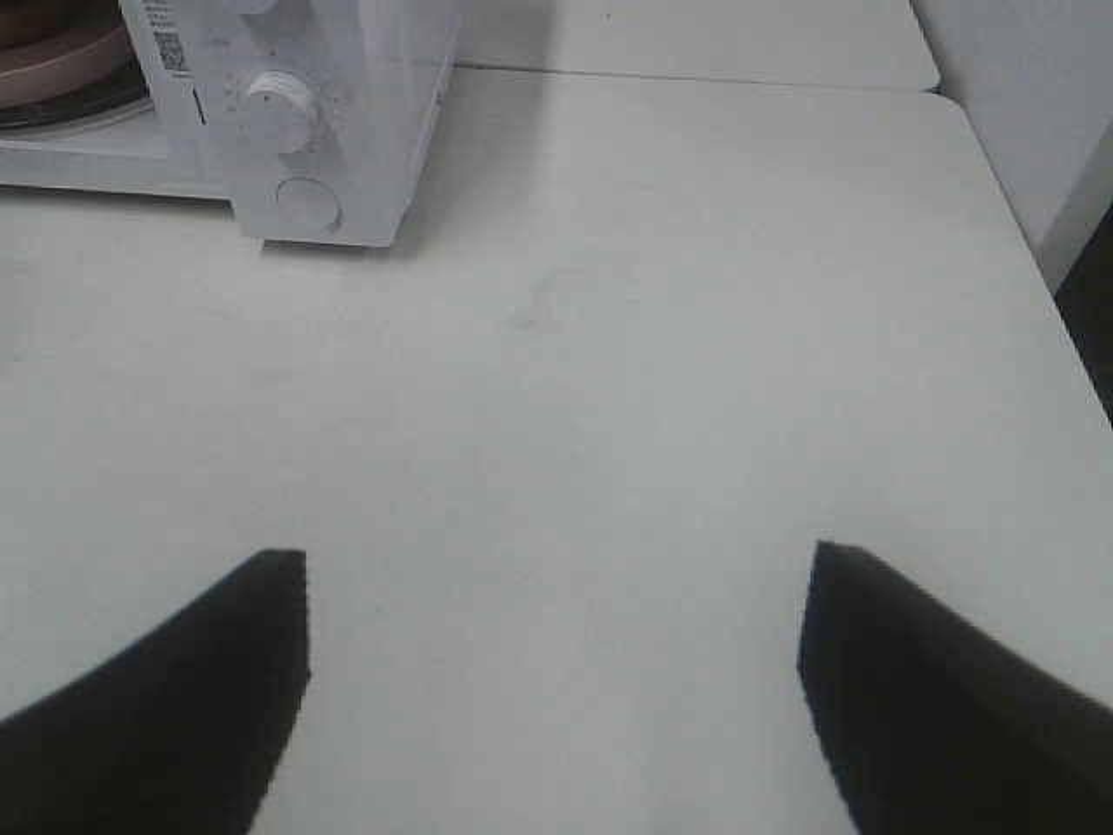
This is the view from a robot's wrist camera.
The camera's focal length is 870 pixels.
Width-wise, the round button at (306, 200) comes in at 3.6 cm.
Measured point to point, the microwave at (291, 112) and the round button at (306, 200) are 6.8 cm apart.
